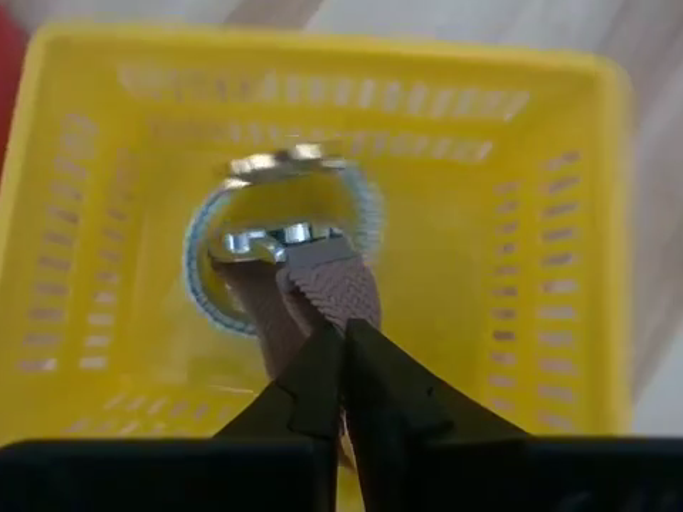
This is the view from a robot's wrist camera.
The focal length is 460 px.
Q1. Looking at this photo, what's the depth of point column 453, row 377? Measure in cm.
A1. The depth is 16.1 cm.

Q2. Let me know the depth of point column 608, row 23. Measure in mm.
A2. I'd say 189 mm.

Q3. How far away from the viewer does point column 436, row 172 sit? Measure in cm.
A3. About 16.9 cm.

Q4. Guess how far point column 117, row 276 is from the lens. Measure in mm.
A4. About 153 mm from the camera.

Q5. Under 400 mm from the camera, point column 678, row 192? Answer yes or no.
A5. Yes

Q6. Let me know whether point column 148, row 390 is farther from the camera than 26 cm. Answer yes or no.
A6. No

